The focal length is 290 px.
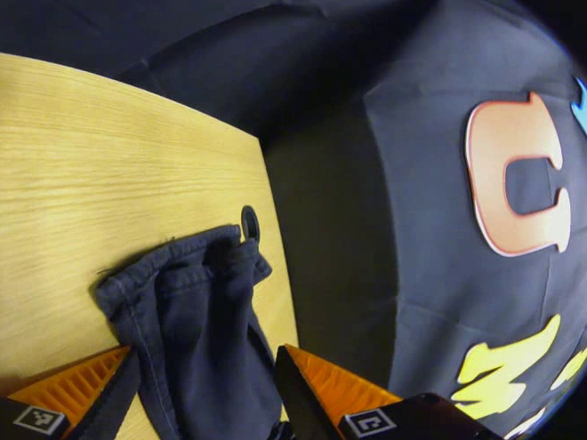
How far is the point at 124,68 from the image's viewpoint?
0.36m

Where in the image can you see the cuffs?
(181, 267)

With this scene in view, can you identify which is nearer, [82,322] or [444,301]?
[82,322]

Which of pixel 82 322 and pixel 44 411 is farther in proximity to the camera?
pixel 82 322

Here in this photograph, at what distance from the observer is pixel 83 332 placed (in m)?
0.10

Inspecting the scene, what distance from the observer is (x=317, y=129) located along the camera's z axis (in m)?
0.41

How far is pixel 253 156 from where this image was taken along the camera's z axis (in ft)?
1.32

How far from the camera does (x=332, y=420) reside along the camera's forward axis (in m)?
0.08

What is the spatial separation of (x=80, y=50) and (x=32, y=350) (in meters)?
0.51

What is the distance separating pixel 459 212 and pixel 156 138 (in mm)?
413

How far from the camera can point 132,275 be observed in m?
0.12

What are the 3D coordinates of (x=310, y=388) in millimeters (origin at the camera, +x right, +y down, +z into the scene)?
(12, 78, 99)

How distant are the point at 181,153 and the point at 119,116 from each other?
0.237ft

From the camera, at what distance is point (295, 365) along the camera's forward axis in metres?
0.12

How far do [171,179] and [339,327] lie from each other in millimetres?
392

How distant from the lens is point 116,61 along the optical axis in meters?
0.34

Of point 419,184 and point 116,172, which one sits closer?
point 116,172

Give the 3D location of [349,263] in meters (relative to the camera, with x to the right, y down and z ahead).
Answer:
(0.089, 0.073, 0.428)
